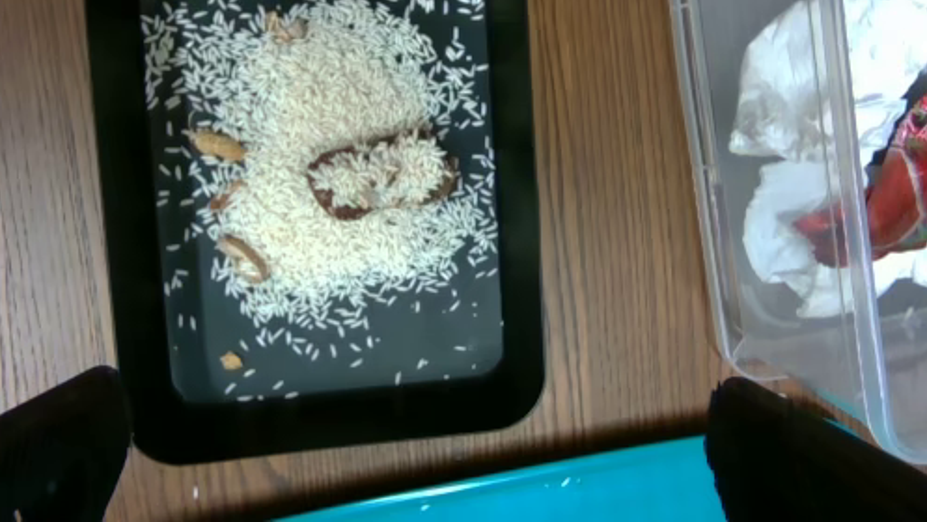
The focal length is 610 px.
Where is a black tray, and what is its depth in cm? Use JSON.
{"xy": [476, 390], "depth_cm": 31.3}
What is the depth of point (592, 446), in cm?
32.4
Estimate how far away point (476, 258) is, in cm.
31.0
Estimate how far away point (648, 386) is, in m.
0.327
